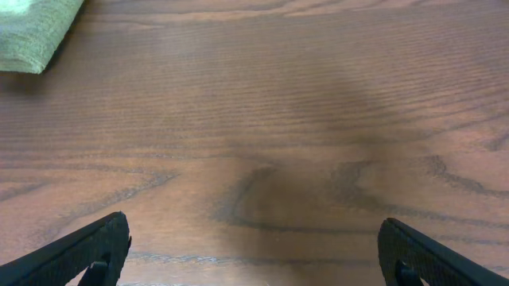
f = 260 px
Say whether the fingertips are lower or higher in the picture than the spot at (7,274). higher
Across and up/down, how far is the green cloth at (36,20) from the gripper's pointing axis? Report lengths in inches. left: 9.1 inches / up: 3.0 inches
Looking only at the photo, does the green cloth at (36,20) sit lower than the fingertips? no
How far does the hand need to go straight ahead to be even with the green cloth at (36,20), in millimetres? ~226 millimetres
